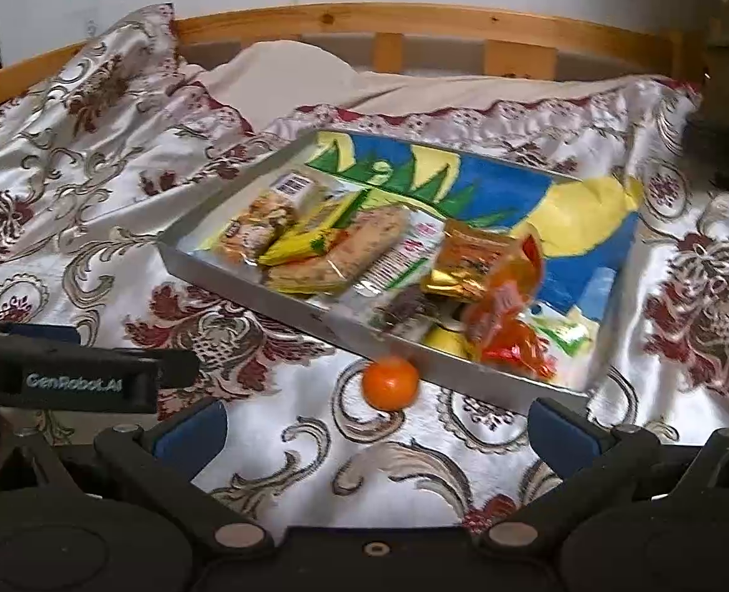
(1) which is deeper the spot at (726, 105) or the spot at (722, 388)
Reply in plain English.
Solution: From the camera's viewpoint, the farther of the spot at (726, 105) and the spot at (722, 388) is the spot at (726, 105).
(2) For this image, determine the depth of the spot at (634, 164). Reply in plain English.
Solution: The estimated depth of the spot at (634, 164) from the camera is 424 mm.
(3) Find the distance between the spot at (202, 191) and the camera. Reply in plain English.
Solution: From where the picture was taken, the spot at (202, 191) is about 481 mm away.
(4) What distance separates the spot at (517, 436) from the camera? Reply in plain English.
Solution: The depth of the spot at (517, 436) is 245 mm.
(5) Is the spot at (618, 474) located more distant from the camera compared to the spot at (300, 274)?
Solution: nope
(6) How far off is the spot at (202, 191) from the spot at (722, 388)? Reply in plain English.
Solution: The distance from the spot at (722, 388) to the spot at (202, 191) is 512 mm.
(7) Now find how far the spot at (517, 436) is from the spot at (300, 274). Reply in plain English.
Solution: Straight-line distance, the spot at (300, 274) to the spot at (517, 436): 182 mm.
